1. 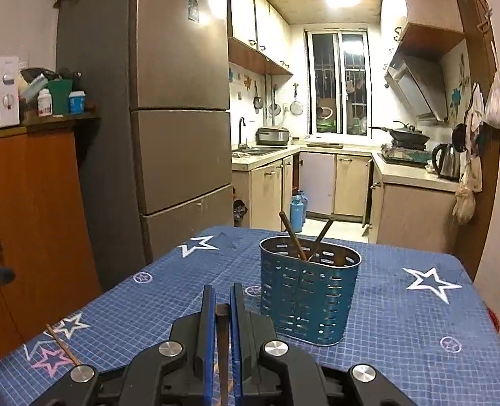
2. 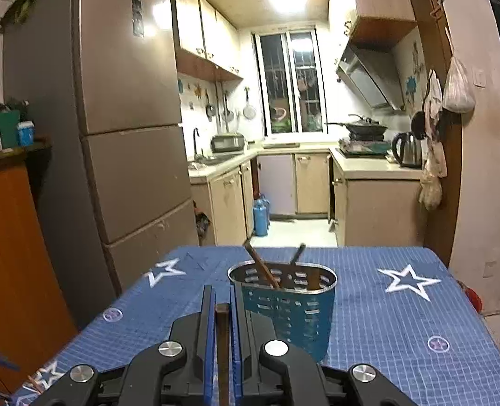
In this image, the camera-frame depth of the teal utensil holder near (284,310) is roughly 0.36 m.
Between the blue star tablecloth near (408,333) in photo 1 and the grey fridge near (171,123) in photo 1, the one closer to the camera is the blue star tablecloth.
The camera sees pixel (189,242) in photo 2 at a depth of 1.28 m.
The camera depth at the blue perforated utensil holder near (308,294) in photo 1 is 0.38 m.
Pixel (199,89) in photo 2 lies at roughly 2.97 m from the camera.
